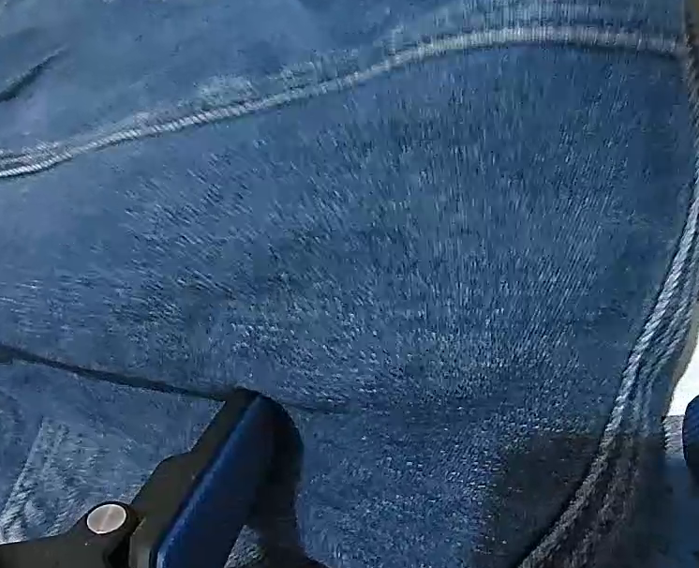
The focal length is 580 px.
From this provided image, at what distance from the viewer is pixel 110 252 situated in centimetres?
13.8

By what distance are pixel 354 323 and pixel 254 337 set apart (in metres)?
0.02

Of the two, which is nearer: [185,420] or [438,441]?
[438,441]

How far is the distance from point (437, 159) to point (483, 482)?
0.207 ft

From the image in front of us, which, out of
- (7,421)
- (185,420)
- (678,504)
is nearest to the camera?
(678,504)

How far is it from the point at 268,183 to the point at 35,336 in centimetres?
8.3

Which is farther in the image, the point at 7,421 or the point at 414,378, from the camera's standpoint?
the point at 7,421

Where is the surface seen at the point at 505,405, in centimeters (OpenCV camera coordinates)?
(2.8, 2.3, 10.3)

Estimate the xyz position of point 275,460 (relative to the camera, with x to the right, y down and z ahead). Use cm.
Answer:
(-1.6, 3.6, 11.5)

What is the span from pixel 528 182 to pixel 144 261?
0.09 m

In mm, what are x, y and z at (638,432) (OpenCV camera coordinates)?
(55, 30, 101)

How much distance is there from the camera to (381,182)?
11.6cm

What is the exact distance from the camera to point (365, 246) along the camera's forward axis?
11.5 cm

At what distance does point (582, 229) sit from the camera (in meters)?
0.11

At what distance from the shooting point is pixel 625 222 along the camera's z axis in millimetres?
106

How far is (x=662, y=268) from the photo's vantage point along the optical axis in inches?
4.21

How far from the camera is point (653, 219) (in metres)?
0.11

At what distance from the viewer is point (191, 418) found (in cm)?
12.7

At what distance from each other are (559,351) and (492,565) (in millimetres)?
43

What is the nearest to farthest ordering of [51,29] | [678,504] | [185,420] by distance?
[678,504] → [185,420] → [51,29]

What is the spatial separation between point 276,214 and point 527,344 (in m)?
0.06

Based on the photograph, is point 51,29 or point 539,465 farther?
point 51,29

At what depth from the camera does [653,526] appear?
0.10 meters
